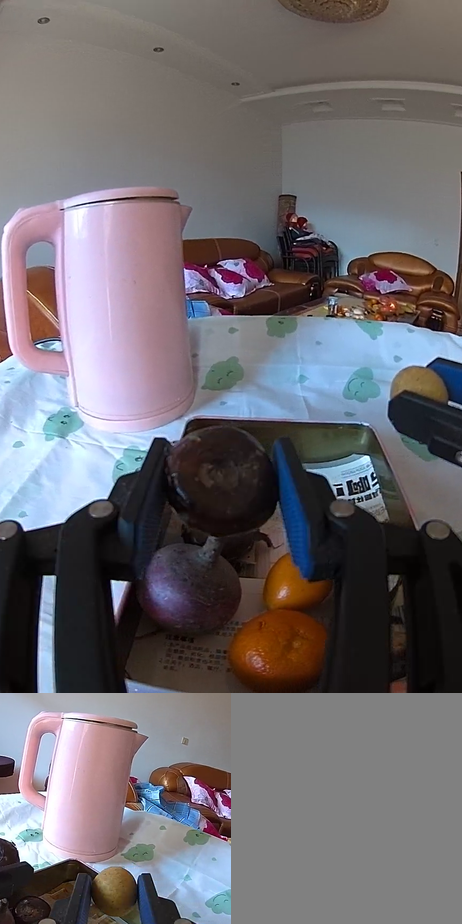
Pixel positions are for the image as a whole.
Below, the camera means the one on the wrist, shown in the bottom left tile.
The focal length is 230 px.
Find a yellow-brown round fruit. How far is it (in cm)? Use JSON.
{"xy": [114, 891], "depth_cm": 11.1}
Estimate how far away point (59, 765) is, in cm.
34.6
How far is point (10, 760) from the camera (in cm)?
188.6
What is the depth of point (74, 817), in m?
0.354
